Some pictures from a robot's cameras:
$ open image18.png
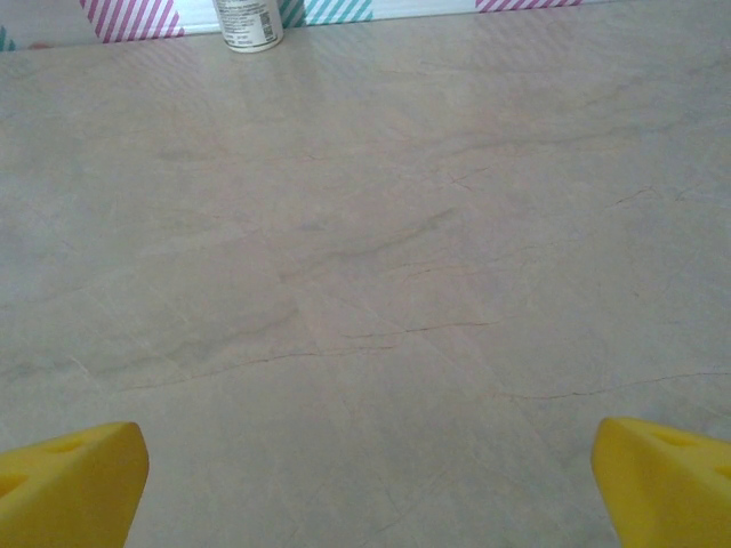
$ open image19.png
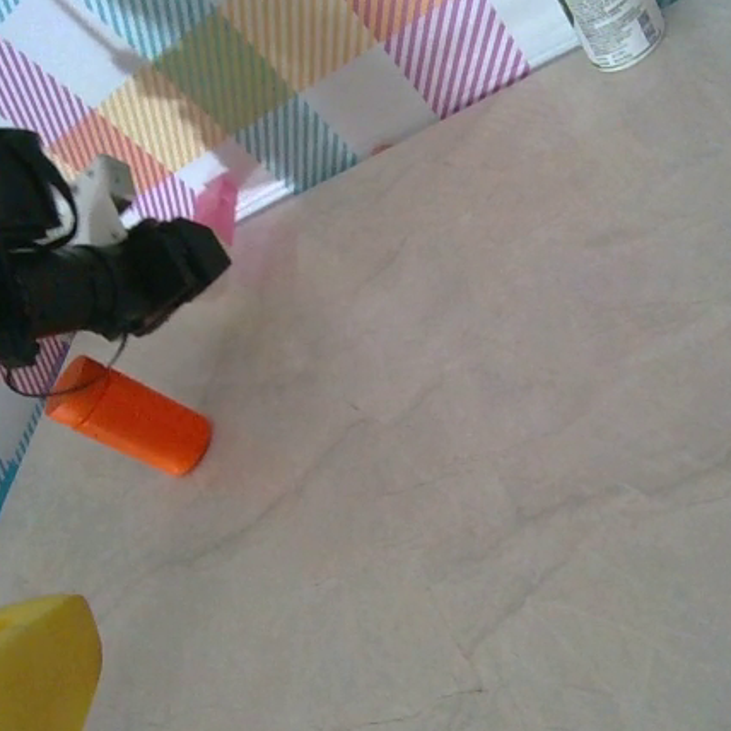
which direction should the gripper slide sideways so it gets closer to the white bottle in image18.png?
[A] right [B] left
[B] left
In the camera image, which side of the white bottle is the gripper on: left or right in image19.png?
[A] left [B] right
[A] left
